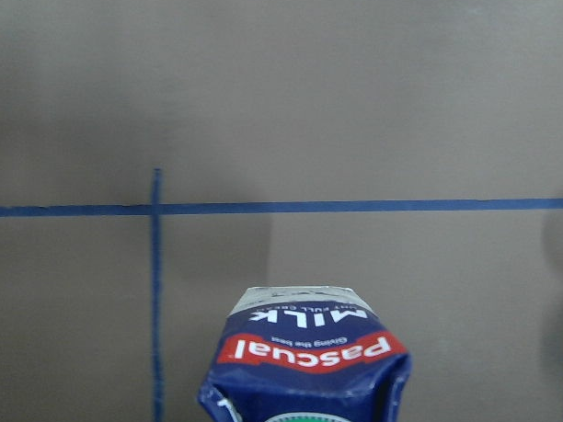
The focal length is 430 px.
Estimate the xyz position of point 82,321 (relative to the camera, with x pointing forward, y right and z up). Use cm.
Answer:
(39.5, -18.6, -10.3)

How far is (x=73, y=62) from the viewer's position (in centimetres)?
38.3

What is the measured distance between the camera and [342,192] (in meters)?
0.397

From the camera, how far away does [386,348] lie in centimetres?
20.0

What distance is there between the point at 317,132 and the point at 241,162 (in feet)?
0.246

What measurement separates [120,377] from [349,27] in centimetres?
38.7

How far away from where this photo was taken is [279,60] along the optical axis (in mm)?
389

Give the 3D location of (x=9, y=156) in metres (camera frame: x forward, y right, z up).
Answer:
(0.386, -0.247, 0.049)

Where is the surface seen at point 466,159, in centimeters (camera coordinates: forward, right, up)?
(39.9, 17.2, 4.8)

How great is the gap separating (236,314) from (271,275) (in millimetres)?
159

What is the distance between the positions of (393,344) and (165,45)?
320mm

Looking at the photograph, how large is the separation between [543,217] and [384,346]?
28.8 centimetres

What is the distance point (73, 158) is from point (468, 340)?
0.407 meters

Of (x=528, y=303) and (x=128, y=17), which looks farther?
(x=528, y=303)

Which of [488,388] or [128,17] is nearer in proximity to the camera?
[128,17]

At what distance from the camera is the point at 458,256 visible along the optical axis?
15.90 inches

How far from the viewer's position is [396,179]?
39.8 centimetres

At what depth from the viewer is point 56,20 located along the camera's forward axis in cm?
38.1

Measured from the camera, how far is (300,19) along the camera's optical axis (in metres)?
0.388

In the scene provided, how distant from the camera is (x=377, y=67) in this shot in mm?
392
